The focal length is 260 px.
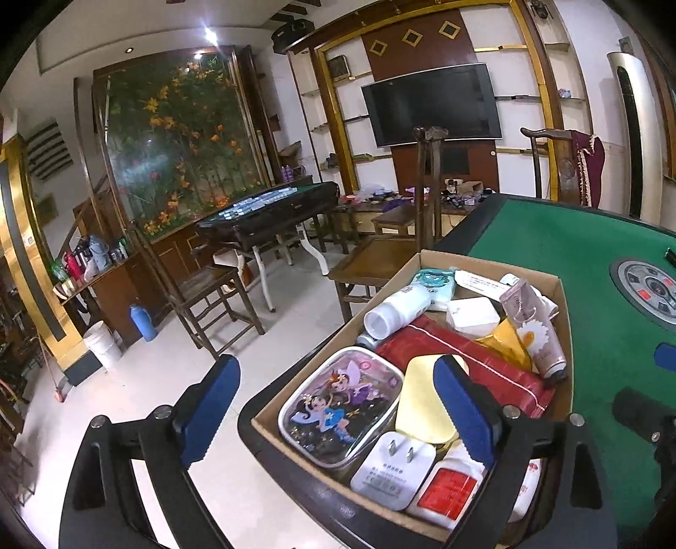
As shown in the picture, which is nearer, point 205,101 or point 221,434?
point 221,434

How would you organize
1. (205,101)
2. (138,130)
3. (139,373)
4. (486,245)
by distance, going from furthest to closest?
(205,101), (138,130), (139,373), (486,245)

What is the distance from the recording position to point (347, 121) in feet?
8.173

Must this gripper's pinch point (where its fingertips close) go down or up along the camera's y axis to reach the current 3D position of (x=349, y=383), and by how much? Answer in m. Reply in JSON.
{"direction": "down", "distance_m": 0.041}

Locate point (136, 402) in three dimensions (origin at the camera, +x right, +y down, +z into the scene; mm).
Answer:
(-1363, 800, 1231)

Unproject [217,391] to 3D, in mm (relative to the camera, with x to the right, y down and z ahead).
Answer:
(-45, 40, 84)

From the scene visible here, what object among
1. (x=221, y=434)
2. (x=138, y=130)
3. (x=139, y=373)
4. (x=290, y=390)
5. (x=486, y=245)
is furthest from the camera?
(x=138, y=130)

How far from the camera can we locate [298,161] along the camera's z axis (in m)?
3.217

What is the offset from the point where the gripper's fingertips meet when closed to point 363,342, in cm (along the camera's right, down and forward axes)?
(2.5, 2.1, 11.4)

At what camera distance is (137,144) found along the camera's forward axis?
1760 mm

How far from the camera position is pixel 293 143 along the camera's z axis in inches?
122.48

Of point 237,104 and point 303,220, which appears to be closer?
point 303,220

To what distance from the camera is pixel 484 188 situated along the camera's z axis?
198.1 centimetres

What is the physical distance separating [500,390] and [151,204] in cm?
291.4

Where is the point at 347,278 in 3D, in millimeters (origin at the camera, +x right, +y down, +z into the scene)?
(43, -22, 1044)

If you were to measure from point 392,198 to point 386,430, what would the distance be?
2602 millimetres

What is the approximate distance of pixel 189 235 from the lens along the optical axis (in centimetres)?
239.1

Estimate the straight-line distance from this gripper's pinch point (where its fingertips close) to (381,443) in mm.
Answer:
75

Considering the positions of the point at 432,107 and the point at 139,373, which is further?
the point at 432,107

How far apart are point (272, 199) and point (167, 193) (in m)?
1.474

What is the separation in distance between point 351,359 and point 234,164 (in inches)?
124.77

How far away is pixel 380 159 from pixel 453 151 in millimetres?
830

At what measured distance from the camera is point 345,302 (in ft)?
3.746

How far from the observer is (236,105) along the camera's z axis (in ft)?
8.171

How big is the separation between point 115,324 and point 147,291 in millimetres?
479

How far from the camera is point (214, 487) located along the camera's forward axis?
29.59 inches

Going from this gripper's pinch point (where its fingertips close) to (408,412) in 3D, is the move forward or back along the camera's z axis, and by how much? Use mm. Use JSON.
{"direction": "forward", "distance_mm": 27}
